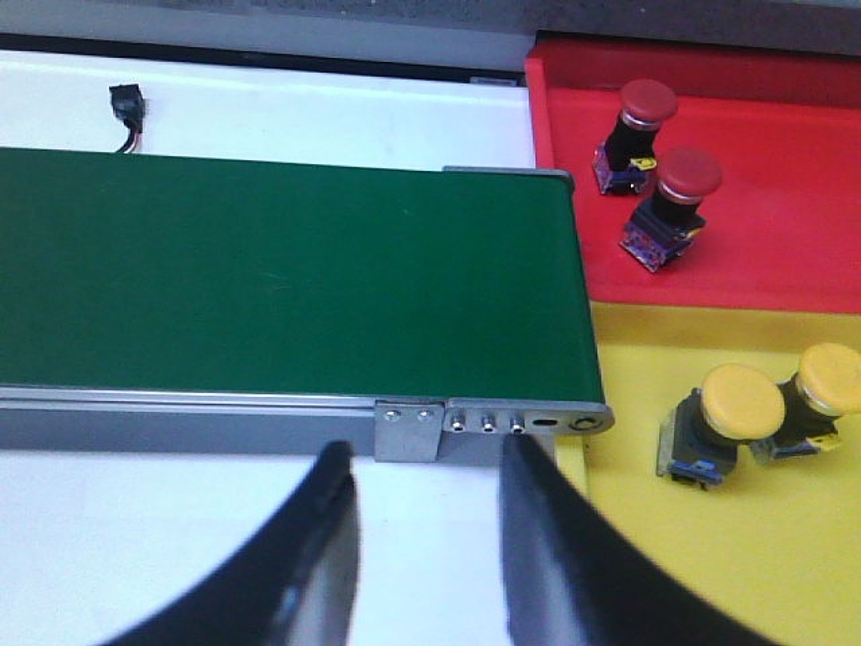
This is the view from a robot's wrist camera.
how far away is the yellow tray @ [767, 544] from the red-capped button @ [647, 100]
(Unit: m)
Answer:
0.274
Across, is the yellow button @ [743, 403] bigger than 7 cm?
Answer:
No
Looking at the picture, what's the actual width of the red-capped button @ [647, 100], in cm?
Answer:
3.5
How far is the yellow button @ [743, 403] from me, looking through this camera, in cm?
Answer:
31.0
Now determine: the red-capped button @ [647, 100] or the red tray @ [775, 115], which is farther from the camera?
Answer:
red tray
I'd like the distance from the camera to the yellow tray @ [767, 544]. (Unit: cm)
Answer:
34.9
